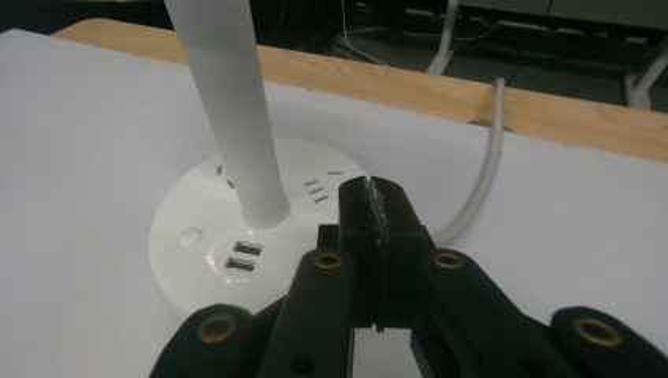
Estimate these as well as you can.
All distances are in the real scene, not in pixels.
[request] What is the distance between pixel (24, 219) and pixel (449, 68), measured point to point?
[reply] 180.9 cm
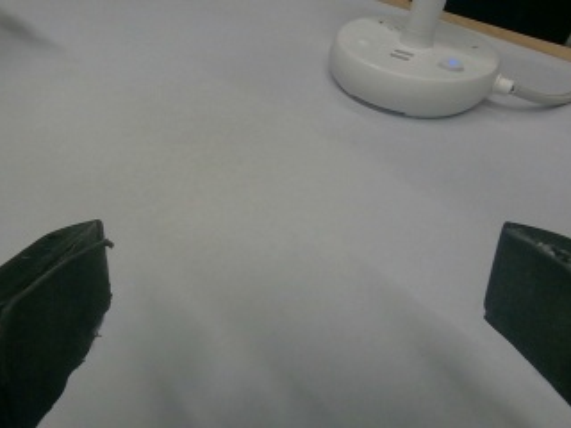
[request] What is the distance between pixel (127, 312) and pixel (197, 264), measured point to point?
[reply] 3.5 cm
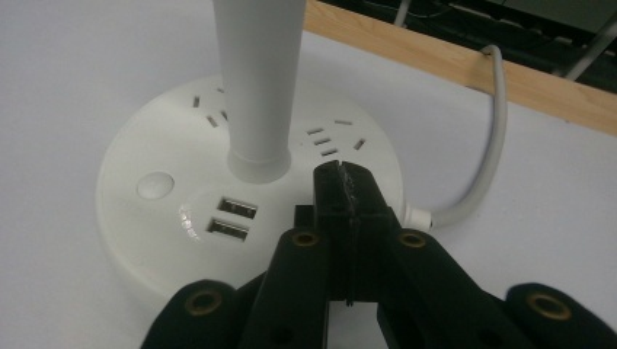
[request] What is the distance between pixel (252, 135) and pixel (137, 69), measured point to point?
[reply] 13.9 cm
